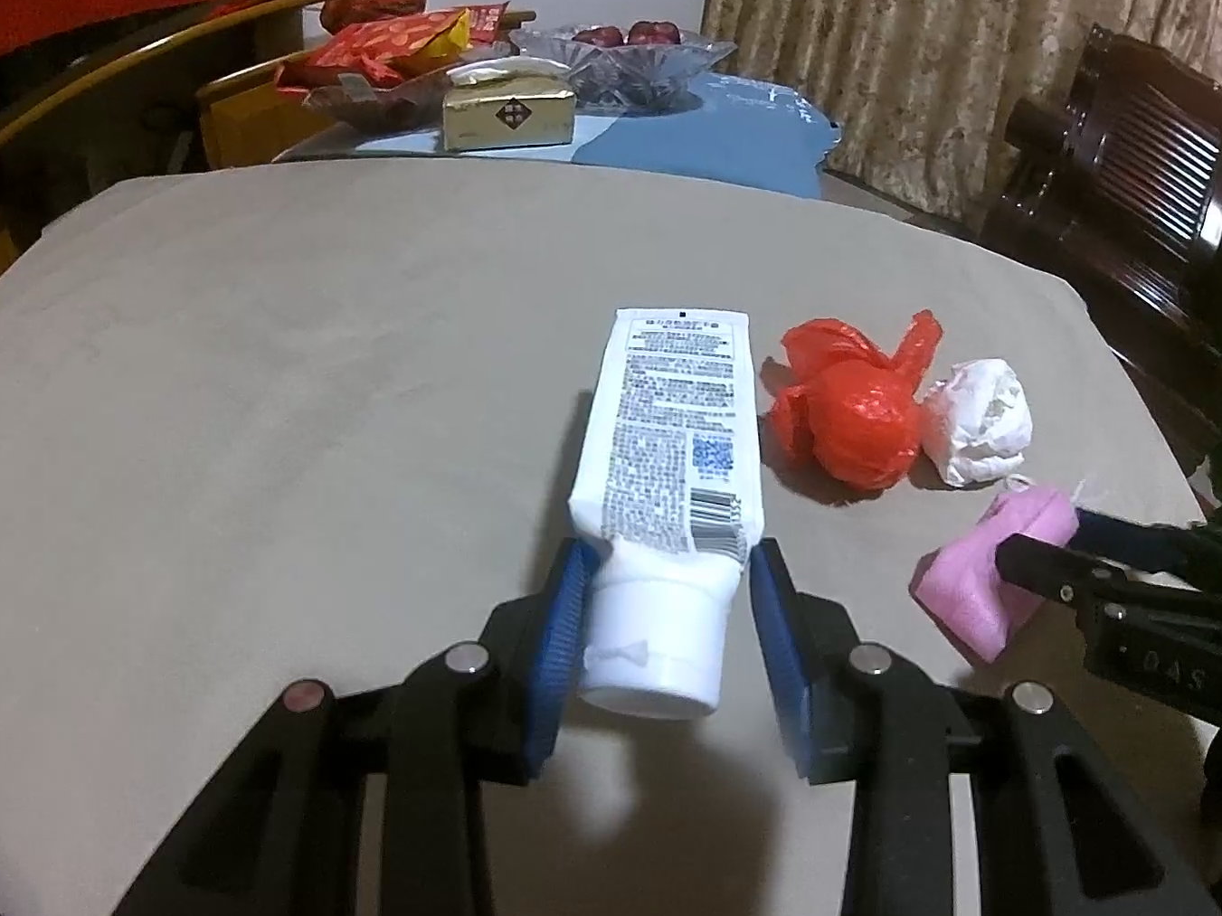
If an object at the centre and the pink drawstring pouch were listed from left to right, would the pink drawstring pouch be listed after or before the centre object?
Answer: After
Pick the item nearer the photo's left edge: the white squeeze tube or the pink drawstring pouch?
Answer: The white squeeze tube
